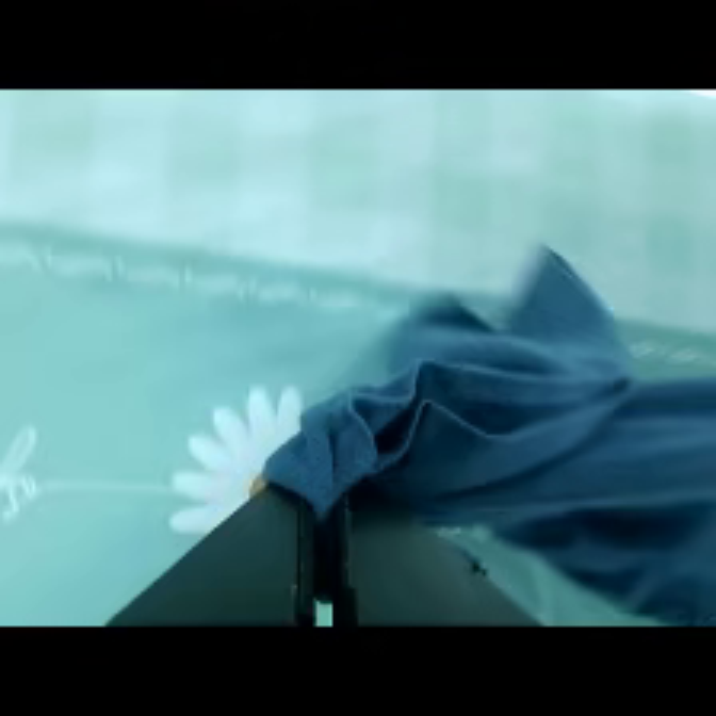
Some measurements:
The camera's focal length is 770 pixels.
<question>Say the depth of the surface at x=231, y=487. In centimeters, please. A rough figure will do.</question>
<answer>About 39 cm.</answer>
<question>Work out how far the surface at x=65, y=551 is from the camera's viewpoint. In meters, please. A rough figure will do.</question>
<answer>About 0.36 m.</answer>
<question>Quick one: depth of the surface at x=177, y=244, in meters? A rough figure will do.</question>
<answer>About 0.40 m.</answer>
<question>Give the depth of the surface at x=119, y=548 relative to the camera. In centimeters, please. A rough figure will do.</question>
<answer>About 37 cm.</answer>
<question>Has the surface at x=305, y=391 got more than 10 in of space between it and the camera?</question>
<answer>Yes.</answer>
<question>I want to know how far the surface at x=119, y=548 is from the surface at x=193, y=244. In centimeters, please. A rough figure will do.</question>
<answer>About 16 cm.</answer>
